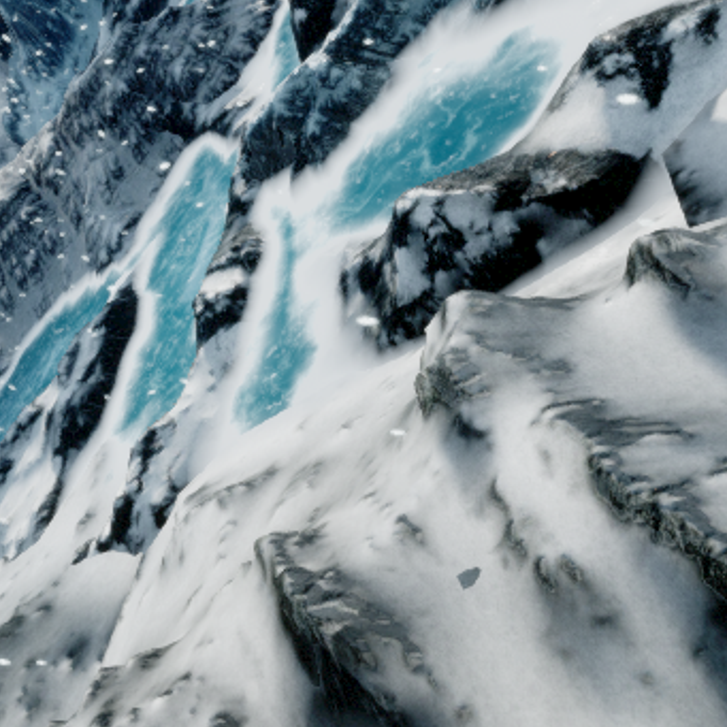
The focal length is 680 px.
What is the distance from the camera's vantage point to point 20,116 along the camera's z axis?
2366cm

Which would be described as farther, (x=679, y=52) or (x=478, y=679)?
(x=679, y=52)

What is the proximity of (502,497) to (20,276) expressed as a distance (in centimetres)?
1314

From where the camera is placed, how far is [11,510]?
28.2ft

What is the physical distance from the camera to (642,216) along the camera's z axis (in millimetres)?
3941

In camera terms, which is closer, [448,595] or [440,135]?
[448,595]

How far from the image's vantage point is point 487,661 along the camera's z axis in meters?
2.31

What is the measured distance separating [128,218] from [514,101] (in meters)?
7.13

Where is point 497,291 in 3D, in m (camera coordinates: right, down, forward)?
(0.83, -0.43, 4.35)

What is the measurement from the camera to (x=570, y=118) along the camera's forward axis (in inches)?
176

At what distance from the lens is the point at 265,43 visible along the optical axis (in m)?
10.5

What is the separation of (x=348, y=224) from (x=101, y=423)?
395 centimetres

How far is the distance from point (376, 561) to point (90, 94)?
11981 mm

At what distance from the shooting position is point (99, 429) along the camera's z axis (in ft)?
26.3

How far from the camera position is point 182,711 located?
289 cm

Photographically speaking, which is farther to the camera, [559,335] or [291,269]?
[291,269]

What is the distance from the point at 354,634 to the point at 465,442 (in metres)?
0.86

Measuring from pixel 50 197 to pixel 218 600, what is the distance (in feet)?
39.3

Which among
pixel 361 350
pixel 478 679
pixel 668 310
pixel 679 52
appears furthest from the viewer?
pixel 361 350

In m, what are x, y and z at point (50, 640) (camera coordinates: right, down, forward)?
(-2.70, 2.40, 5.61)

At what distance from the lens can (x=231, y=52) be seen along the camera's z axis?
35.3 feet

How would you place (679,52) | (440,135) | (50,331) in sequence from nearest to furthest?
1. (679,52)
2. (440,135)
3. (50,331)

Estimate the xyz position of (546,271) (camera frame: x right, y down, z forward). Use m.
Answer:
(1.10, -0.53, 4.21)
